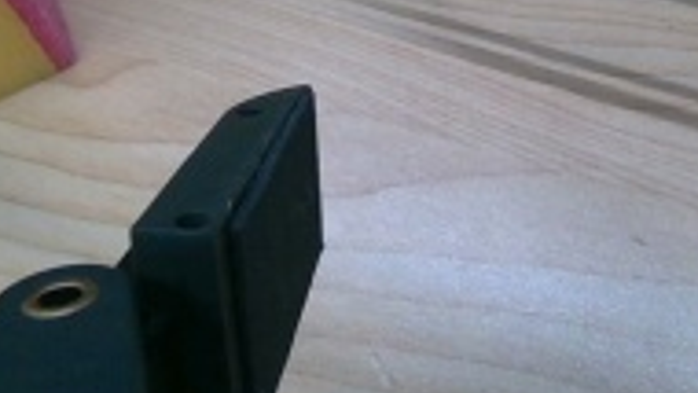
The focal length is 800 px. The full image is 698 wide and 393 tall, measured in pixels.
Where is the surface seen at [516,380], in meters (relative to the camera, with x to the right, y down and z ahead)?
(0.031, 0.034, 0.150)

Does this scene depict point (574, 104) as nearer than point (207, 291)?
No

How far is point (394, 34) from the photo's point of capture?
0.658 ft

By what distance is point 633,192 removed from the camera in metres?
0.16

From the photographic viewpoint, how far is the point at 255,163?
3.31 inches

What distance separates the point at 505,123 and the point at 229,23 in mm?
81

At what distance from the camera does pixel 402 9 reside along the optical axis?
0.671 feet

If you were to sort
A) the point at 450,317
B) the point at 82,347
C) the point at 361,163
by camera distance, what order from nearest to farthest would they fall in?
1. the point at 82,347
2. the point at 450,317
3. the point at 361,163

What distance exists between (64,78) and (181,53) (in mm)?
31

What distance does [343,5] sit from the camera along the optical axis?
210 mm

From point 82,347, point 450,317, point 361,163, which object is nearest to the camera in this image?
point 82,347

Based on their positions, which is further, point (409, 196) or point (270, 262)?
point (409, 196)

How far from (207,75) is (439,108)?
6.1 centimetres

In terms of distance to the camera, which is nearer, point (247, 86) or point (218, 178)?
point (218, 178)

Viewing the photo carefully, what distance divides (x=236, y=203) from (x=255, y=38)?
140mm

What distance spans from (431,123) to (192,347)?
0.12m

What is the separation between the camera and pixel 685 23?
0.18 metres

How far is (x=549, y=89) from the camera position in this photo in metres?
0.18

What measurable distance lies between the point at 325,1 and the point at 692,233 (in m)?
0.11

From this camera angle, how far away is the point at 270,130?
0.300 ft

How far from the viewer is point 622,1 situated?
190 mm

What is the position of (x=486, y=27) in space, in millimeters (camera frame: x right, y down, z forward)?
(35, -42, 195)

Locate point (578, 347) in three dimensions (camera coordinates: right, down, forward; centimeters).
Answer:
(4.4, 2.9, 15.0)
